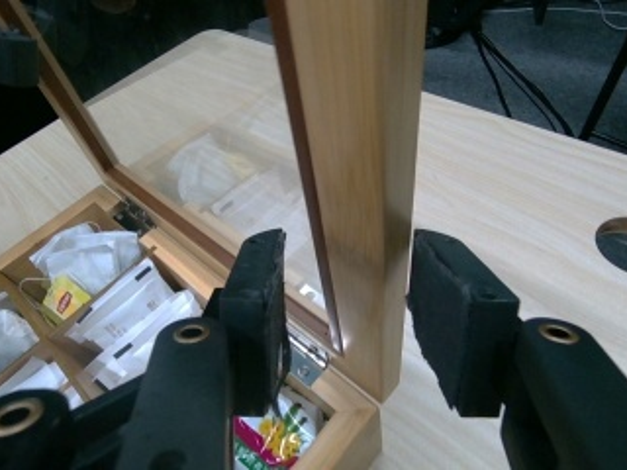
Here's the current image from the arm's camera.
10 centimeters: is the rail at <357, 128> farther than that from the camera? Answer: Nope.
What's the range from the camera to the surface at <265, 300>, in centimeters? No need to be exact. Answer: 7 centimeters.
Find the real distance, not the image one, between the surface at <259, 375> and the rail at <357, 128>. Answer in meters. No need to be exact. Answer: 0.05 meters.
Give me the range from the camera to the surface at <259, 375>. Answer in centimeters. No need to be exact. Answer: 7 centimeters.
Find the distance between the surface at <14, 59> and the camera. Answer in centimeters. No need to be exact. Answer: 19 centimeters.
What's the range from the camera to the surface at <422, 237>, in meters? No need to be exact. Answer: 0.10 meters.
